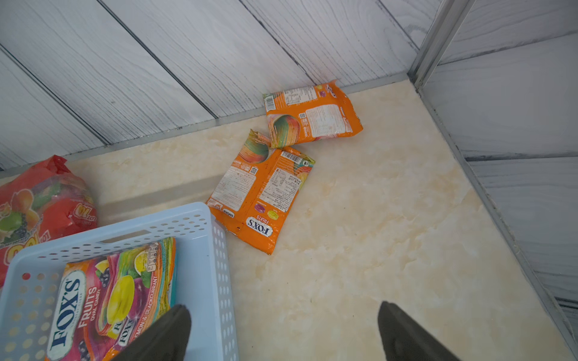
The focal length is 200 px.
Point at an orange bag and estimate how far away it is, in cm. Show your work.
Pixel: (250, 202)
Edge pixels: (235, 235), (278, 149)
Apparent size = sqrt((278 - 235)^2 + (235 - 149)^2) = 96 px
True size ≈ 15.6 cm
Distance = focal length * true size / apparent size = 200 * 15.6 / 96 = 32.5 cm
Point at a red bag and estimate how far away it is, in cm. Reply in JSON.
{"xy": [47, 205], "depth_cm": 30.4}
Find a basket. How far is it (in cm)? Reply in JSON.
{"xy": [187, 222], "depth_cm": 28.0}
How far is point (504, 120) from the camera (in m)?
0.32
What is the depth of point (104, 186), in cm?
38.2
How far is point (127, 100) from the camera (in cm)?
36.1
